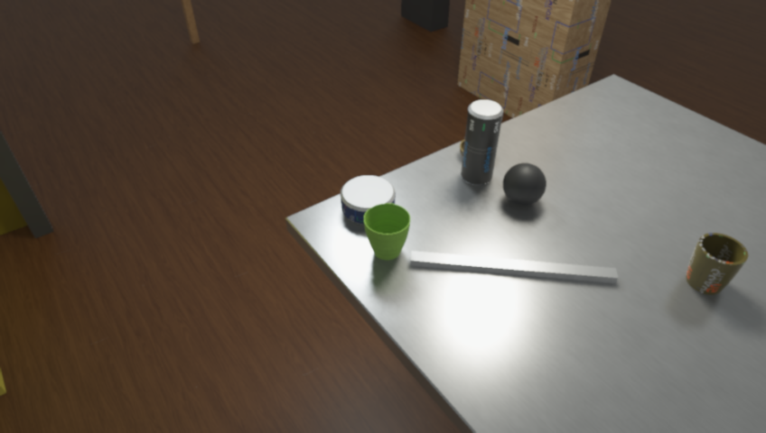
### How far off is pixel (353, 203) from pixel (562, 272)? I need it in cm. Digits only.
31.3

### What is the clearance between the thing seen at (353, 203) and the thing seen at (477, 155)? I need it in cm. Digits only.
12.8

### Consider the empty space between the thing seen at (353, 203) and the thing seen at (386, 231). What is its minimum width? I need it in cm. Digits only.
2.6

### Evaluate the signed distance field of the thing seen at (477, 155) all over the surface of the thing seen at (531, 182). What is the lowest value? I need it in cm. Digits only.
2.9

